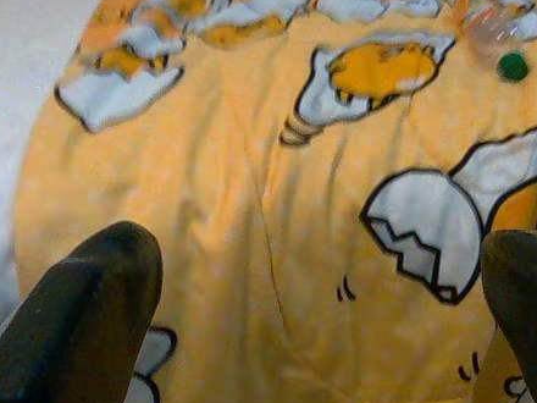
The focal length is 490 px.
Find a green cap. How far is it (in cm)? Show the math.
Location: (511, 67)
Edge pixels: (502, 56), (522, 77)
Apparent size = sqrt((522 - 502)^2 + (77 - 56)^2) = 29 px
True size ≈ 3.2 cm
Depth = focal length * true size / apparent size = 490 * 3.2 / 29 = 54.1 cm
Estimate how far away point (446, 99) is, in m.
0.48
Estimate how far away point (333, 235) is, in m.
0.39
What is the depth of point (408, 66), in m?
0.53
